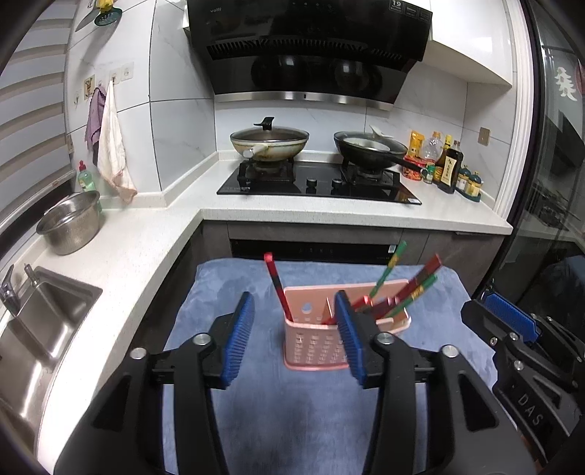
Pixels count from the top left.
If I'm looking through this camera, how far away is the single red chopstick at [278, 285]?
approx. 8.3 inches
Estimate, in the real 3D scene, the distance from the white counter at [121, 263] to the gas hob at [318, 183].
approx. 28.4 inches
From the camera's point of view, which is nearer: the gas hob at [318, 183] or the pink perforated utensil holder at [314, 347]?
the pink perforated utensil holder
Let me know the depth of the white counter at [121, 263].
approx. 16.8 inches
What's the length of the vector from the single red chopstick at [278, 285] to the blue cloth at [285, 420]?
approx. 9.1 inches
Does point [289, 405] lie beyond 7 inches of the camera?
yes
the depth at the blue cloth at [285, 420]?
approx. 10.0 inches
